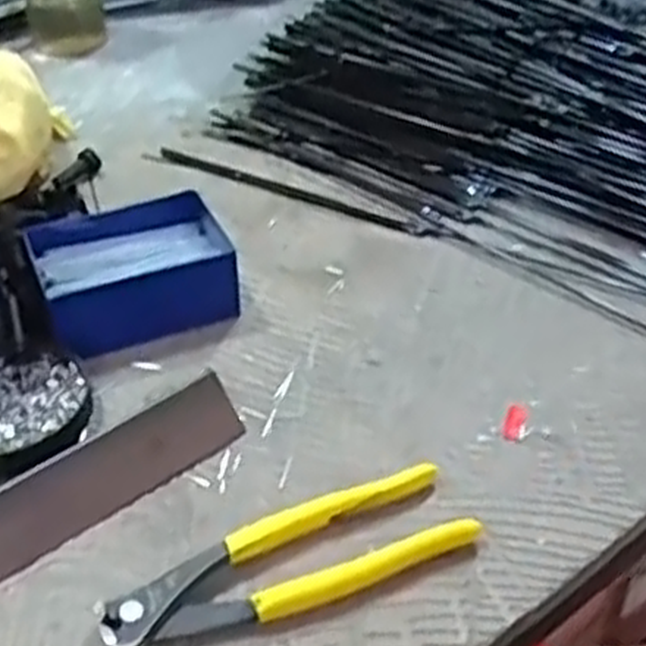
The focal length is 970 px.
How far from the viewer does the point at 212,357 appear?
54.9 centimetres

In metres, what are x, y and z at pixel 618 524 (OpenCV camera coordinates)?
(0.133, 0.091, 0.446)

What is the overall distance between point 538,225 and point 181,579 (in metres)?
0.35

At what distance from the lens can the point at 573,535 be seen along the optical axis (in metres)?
0.44

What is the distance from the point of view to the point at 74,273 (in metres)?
0.57

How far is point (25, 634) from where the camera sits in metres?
0.41

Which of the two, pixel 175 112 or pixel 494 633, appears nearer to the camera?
pixel 494 633

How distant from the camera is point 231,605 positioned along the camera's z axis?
0.41m

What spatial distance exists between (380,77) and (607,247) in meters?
0.24

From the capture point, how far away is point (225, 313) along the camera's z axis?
1.872 feet

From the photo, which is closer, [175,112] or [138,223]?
[138,223]

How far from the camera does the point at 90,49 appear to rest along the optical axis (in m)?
0.93

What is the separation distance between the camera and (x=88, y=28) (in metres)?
0.91

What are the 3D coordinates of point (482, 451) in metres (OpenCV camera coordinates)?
(0.079, 0.063, 0.487)

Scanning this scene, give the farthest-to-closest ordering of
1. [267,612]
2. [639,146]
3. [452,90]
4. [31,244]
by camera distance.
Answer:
[452,90]
[639,146]
[31,244]
[267,612]

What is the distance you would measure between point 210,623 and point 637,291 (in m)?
0.33

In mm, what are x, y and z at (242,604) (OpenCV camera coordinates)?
(-33, 116, 404)

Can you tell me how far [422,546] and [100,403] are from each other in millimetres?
195

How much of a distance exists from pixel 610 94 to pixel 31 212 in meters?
0.41

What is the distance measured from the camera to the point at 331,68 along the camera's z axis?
768 millimetres

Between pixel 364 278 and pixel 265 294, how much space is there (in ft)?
0.21

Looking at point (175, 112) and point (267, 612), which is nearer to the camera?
point (267, 612)

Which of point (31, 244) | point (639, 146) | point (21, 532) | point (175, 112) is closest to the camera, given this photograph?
point (21, 532)
